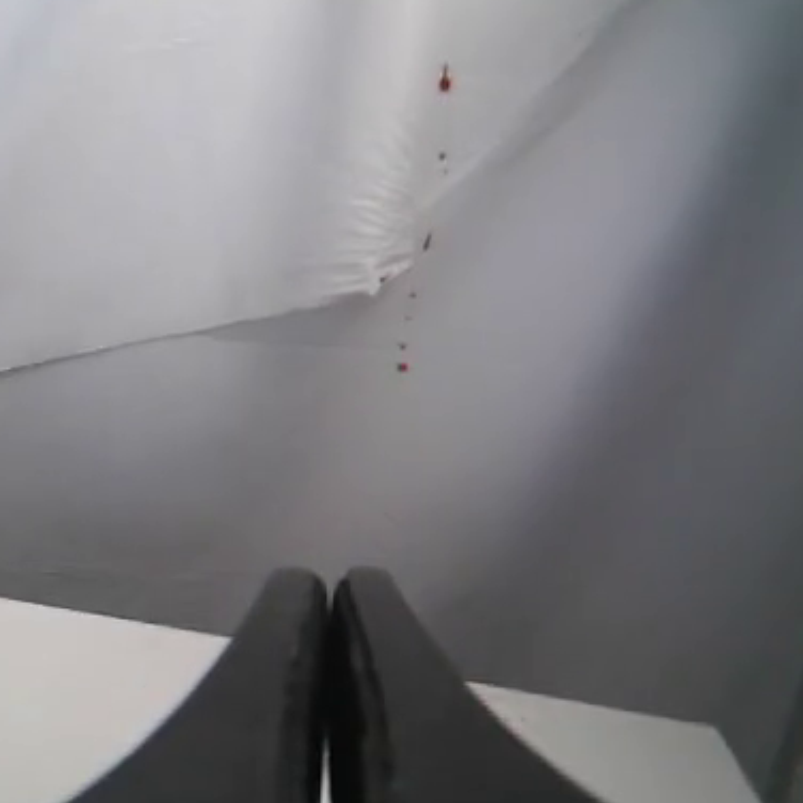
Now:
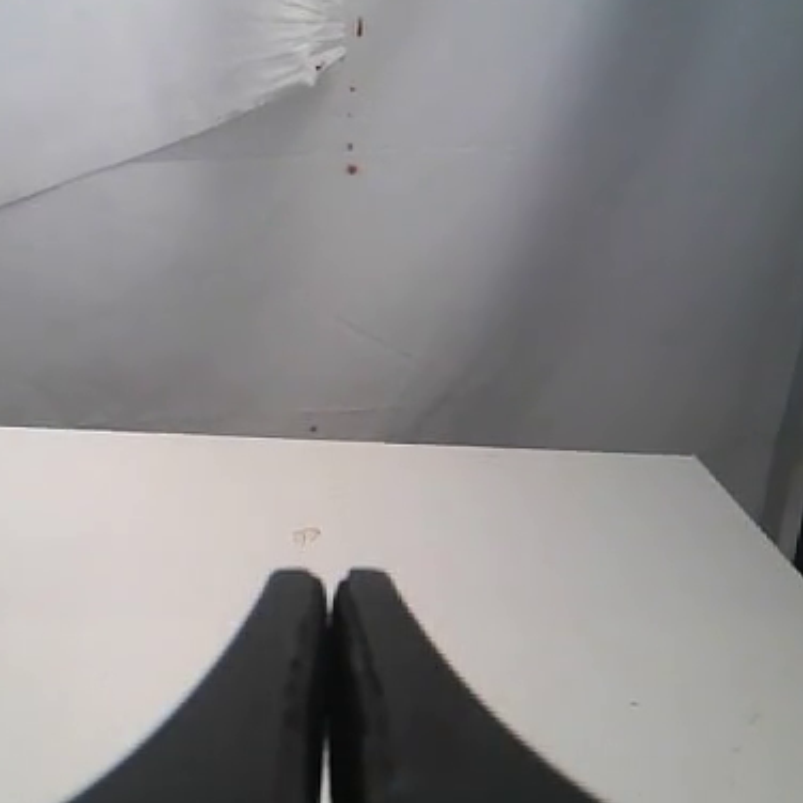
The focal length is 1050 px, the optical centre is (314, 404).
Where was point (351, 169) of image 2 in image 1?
[401, 367]
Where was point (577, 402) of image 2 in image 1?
[599, 623]
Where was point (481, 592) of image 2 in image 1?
out of view
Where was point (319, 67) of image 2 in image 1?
[383, 279]
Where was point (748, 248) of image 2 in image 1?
[788, 494]
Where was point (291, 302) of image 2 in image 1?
[324, 486]
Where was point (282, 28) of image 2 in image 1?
[351, 231]
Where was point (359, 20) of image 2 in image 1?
[428, 235]
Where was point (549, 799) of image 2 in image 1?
on the gripper
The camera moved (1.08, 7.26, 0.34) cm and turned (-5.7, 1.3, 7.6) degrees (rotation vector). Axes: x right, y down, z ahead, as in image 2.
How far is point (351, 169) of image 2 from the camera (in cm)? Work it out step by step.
Same point in image 1: (401, 367)
Lens distortion: small
Corrected for the turn = (401, 367) rotated by (5.7, -1.3, -7.6) degrees = (365, 252)
Parallax in y = 252 - 169 = 83 px
Pixels from centre = 252 - 404 = -152 px
Depth = (focal length · move down - pixels from centre · move ahead) / parallax = (1050 · 7.26 - (-152) · 0.34) / 83 = (7623 - (-51.68)) / 83 = 7674.68 / 83 = 92.5 cm
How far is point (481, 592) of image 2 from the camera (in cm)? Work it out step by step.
Same point in image 1: out of view, so can't triangulate
Depth by eye ≈ 55.9 cm
